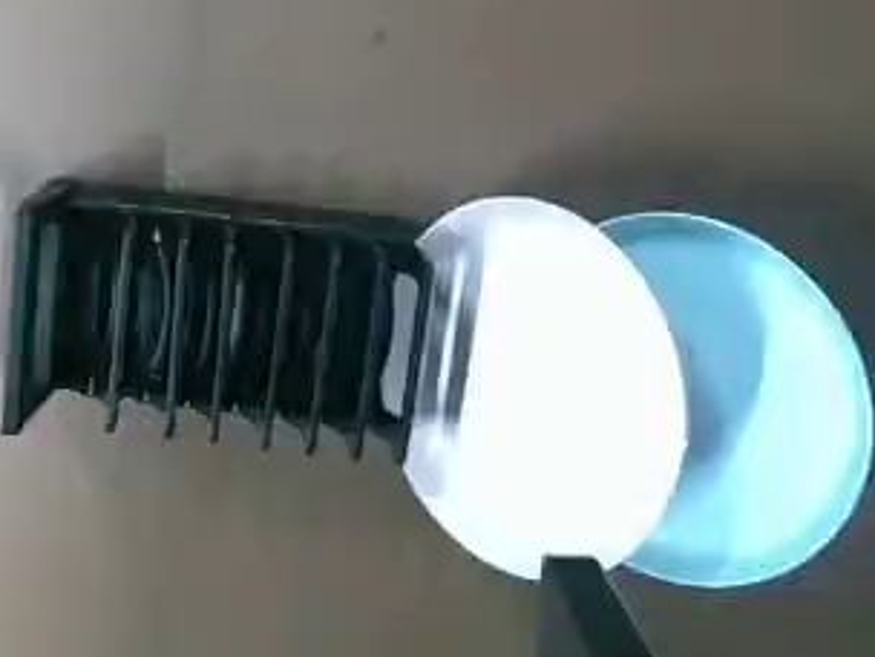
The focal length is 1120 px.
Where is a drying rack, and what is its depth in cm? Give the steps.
Pixel: (217, 318)
Edges: (8, 303), (424, 333)
Span in pixels = sqrt((424 - 8)**2 + (333 - 303)**2) = 417 px
Real span ~ 21.6 cm
Depth = focal length * real span / span in pixels = 1120 * 21.6 / 417 = 58.0 cm
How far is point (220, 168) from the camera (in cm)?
61.3
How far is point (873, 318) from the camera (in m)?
0.617
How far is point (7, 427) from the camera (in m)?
0.571
